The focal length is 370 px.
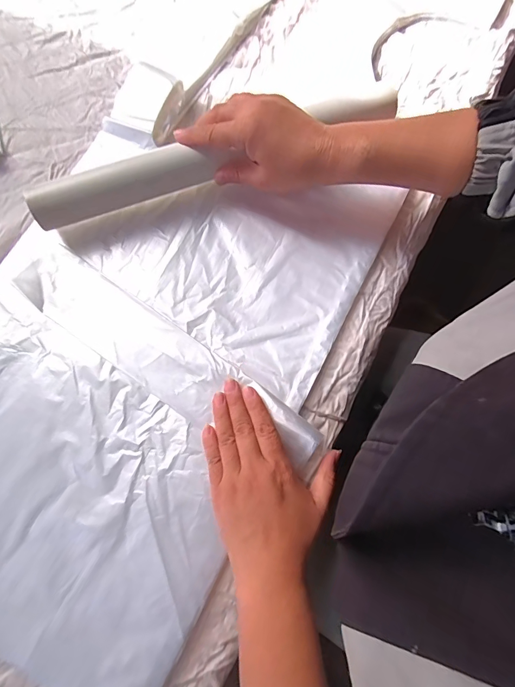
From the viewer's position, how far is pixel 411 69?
0.422 m

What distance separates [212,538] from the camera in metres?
0.300

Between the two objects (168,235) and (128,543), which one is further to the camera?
(168,235)

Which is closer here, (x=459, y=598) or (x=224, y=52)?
(x=459, y=598)

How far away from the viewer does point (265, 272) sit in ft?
1.187

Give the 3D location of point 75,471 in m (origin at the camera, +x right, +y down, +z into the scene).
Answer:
(-0.153, 0.107, 0.311)

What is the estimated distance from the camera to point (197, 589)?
28.9 cm

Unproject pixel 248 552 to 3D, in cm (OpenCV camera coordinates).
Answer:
(-0.7, 15.2, 26.9)

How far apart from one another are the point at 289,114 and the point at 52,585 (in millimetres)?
424

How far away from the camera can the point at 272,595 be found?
24.9 centimetres

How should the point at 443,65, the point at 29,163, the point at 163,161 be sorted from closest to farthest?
1. the point at 163,161
2. the point at 29,163
3. the point at 443,65

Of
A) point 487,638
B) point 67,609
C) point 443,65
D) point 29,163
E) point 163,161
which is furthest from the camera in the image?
point 443,65

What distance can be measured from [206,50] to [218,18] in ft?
0.152

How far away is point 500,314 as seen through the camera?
0.243 m

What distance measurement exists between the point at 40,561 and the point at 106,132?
15.80 inches

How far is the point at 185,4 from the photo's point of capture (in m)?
0.439

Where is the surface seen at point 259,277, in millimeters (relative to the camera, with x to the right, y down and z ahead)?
(2, -65, 361)

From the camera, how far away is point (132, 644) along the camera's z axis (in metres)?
0.278

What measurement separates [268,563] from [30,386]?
246 millimetres

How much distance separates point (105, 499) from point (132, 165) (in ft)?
0.966

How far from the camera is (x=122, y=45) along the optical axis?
42.2 centimetres

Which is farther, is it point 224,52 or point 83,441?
point 224,52

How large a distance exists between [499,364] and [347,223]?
256 mm
